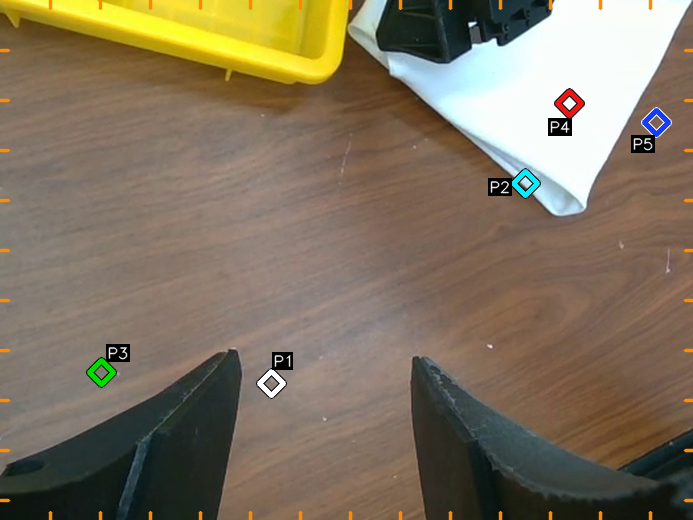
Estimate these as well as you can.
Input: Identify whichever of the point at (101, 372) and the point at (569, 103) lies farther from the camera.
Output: point at (569, 103)
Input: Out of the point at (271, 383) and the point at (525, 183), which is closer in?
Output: point at (271, 383)
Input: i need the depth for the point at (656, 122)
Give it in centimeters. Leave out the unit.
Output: 48.4
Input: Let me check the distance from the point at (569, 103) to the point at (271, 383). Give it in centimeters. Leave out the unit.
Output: 34.1
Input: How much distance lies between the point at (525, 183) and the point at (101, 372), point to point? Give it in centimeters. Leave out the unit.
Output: 35.4
